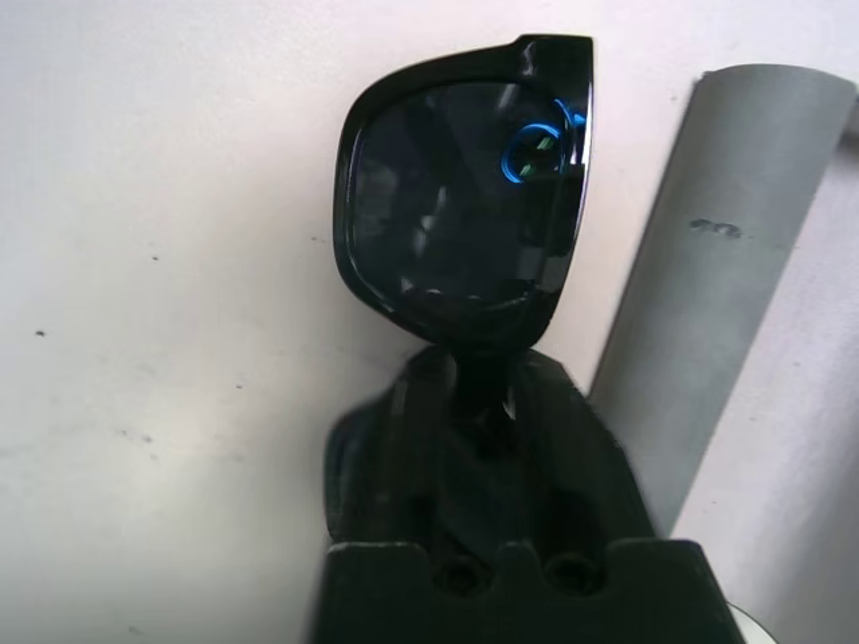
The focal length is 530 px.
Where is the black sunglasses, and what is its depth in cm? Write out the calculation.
Position in the image: (457, 201)
Opposite edges: (446, 344), (472, 51)
Apparent span = √((472 - 446)² + (344 - 51)²) = 294 px
Actual span ≈ 6.1 cm
Depth = focal length × actual span / apparent span = 530 × 6.1 / 294 = 11.0 cm
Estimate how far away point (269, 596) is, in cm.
14.8
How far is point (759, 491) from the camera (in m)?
0.167
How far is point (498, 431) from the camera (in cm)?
12.5
